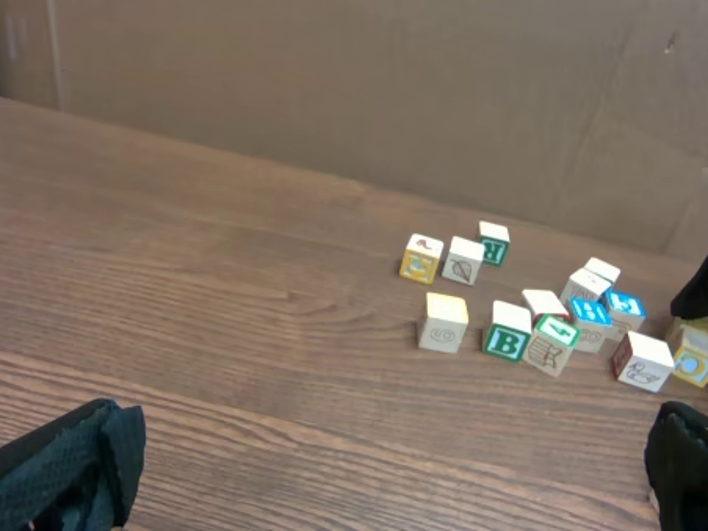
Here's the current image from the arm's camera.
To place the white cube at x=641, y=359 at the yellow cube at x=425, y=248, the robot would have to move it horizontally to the left in the image.
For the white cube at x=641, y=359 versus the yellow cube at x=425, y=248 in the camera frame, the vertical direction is down.
